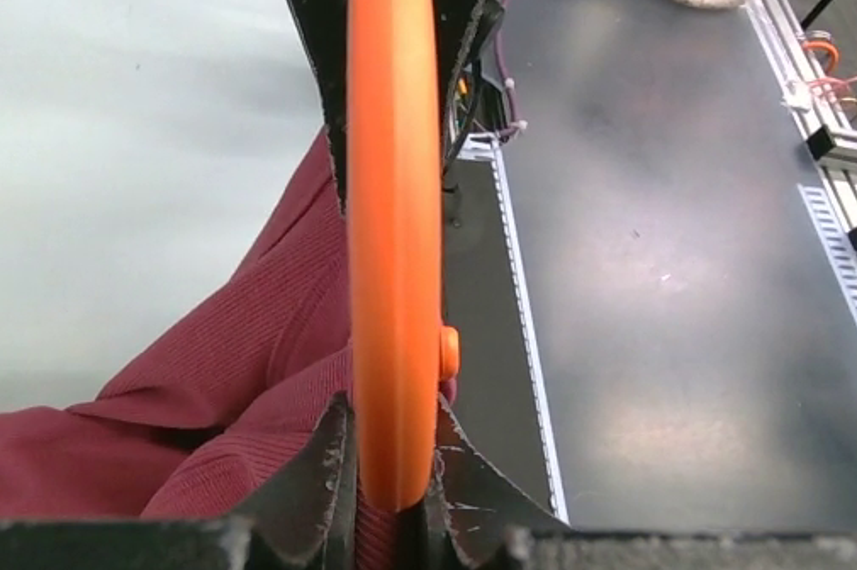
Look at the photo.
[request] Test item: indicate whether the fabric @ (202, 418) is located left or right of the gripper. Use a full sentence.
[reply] The fabric @ (202, 418) lies to the gripper's left.
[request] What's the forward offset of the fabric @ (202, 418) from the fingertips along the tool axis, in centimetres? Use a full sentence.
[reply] The forward offset of the fabric @ (202, 418) from the gripper's fingertips along the gripper's axis is 9.5 cm.
